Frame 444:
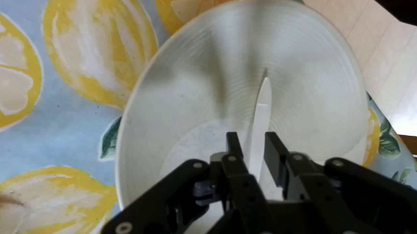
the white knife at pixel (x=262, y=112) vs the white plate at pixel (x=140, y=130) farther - the white knife
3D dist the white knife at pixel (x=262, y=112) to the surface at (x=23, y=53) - 16.4cm
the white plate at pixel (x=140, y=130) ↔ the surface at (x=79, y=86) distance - 4.5cm
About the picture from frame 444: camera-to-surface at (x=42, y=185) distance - 14.7cm
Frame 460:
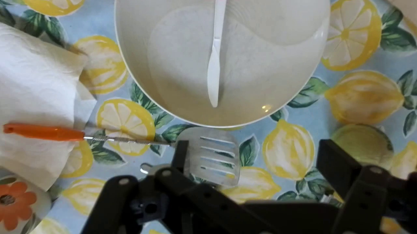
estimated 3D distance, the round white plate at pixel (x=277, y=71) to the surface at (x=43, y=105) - 29.6cm
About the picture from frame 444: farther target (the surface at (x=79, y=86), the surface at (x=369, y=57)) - the surface at (x=369, y=57)
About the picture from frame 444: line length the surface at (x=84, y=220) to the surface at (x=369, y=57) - 166.2cm
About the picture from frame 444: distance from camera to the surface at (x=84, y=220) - 16.1cm
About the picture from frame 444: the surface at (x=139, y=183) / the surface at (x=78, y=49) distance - 8.9cm
